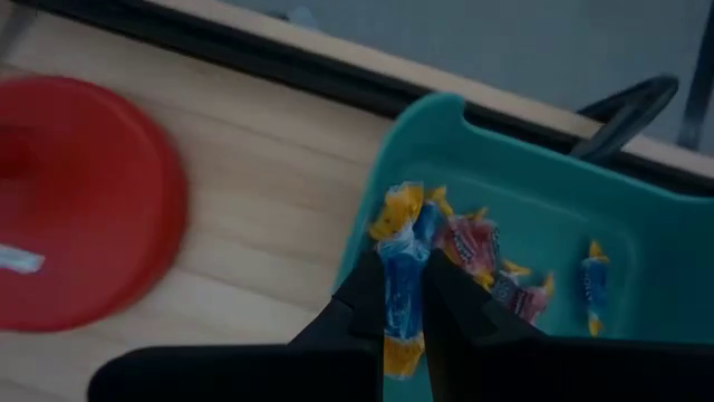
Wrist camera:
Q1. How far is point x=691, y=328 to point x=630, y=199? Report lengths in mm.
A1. about 79 millimeters

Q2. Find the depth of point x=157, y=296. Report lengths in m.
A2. about 0.226 meters

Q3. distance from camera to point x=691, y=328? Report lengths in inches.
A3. about 7.9 inches

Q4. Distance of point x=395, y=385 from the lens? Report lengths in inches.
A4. about 8.9 inches

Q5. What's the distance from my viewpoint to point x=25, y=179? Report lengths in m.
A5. about 0.198 meters

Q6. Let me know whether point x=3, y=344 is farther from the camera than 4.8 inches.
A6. yep

